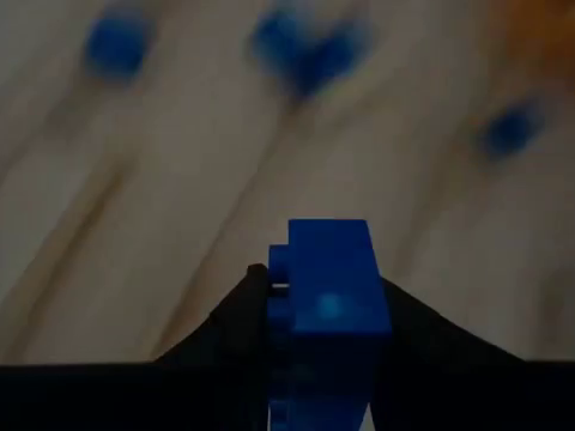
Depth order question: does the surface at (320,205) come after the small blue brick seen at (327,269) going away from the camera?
Yes.
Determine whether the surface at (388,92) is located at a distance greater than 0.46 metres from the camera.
No.
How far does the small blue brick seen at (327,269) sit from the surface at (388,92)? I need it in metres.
0.265 metres.
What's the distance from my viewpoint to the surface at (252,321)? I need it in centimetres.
7.1 centimetres.
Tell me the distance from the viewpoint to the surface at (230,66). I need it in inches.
11.2 inches.
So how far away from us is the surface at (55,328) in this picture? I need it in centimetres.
23.2 centimetres.
